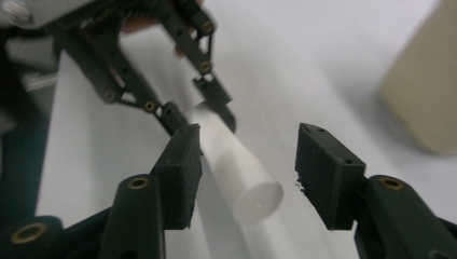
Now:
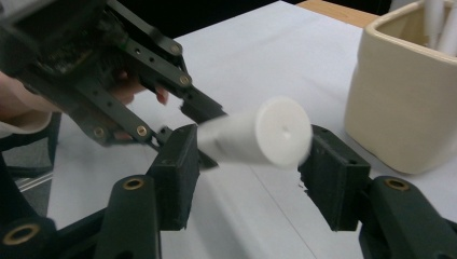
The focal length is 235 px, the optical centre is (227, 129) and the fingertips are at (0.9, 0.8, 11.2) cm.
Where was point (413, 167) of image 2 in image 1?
[446, 148]
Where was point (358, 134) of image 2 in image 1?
[394, 102]
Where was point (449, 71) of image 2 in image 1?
out of view
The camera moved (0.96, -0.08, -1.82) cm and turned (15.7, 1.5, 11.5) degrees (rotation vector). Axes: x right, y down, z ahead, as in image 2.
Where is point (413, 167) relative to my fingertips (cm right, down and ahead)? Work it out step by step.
Match in image 1: (446, 148)
Lens distortion: small
Without the rotation = (446, 148) rotated by (-15.7, -1.5, -11.5) degrees = (448, 169)
Parallax in x = 448 - 413 = 35 px
Pixels from centre = 448 - 227 = 221 px
Depth = (focal length × move right - pixels from centre × move ahead) / parallax = (235 × 0.96 - 221 × (-1.82)) / 35 = (225.6 - (-402.22)) / 35 = 627.82 / 35 = 17.9 cm
Right of the camera = (x - centre x) × depth / focal length = (413 - 227) × 17.9 / 235 = 14.2 cm
Down from the camera = (y - centre y) × depth / focal length = (167 - 129) × 17.9 / 235 = 2.9 cm
From the fingertips = (right, down, depth) - fingertips = (14.2, 2.9, 17.9) - (0.9, 0.8, 11.2) = (13.3, 2.1, 6.7) cm
Between the fingers? no
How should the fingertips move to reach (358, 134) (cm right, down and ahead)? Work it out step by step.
Match in image 1: (394, 102)
Lens distortion: small
Without the rotation = (394, 102) rotated by (-15.7, -1.5, -11.5) degrees = (381, 135)
Parallax in x = 381 - 358 = 23 px
Pixels from centre = 381 - 227 = 154 px
Depth = (focal length × move right - pixels from centre × move ahead) / parallax = (235 × 0.96 - 154 × (-1.82)) / 23 = (225.6 - (-280.28)) / 23 = 505.88 / 23 = 22.0 cm
Right of the camera ≈ 12.4 cm
Down from the camera ≈ 0.4 cm
From the fingertips = (right, down, depth) - fingertips = (12.4, 0.4, 22.0) - (0.9, 0.8, 11.2) = (11.5, -0.4, 10.8) cm
Between the fingers? no
